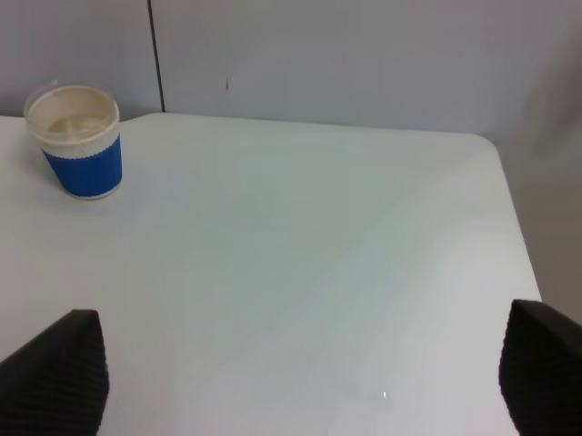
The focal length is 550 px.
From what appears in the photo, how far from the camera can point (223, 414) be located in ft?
1.35

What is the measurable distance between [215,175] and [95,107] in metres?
0.13

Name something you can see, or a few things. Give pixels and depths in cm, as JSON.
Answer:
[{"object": "paper cup", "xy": [75, 141], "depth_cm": 46.7}]

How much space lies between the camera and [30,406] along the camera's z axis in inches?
3.20

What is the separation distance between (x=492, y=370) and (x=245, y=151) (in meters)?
0.33

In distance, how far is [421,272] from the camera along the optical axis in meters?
0.51

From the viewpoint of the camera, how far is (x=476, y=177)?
59.9cm

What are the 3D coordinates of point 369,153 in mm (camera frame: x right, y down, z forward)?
(90, -75, 611)

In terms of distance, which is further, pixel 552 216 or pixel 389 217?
pixel 552 216

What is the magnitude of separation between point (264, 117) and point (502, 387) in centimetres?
53.2

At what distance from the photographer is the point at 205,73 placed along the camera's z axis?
577 millimetres

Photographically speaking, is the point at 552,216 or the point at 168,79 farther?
the point at 552,216

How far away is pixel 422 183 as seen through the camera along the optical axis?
58.8 centimetres

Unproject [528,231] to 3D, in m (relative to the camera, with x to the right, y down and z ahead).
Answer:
(0.342, 0.014, 0.788)

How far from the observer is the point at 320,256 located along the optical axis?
51.3 cm

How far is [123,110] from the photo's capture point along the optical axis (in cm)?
62.6

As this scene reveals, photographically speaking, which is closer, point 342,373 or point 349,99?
point 342,373

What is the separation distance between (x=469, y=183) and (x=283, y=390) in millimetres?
310
